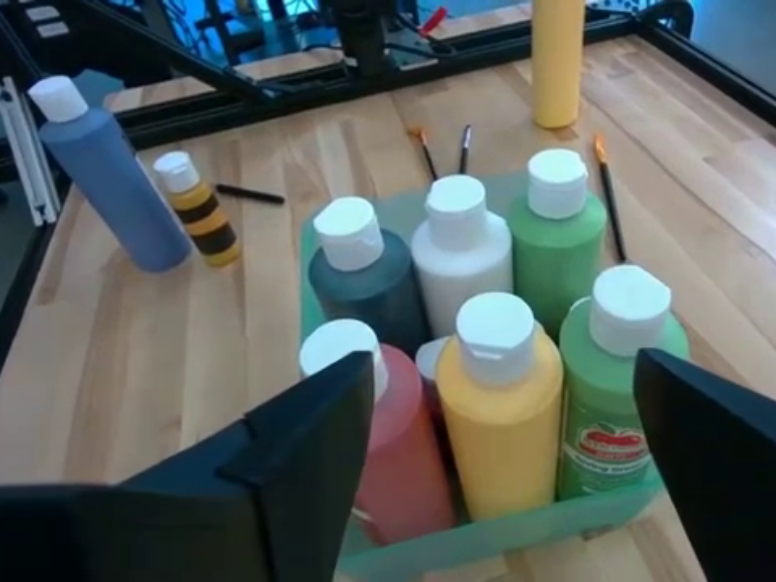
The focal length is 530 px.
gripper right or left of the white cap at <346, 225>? right
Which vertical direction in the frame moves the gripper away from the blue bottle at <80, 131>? down
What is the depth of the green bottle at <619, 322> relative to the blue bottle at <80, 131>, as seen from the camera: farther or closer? closer
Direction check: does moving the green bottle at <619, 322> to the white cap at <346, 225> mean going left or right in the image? left
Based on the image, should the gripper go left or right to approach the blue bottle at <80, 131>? left
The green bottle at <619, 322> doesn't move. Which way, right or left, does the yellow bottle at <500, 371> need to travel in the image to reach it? right
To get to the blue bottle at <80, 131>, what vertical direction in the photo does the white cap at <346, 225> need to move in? up
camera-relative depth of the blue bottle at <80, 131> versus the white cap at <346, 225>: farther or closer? farther
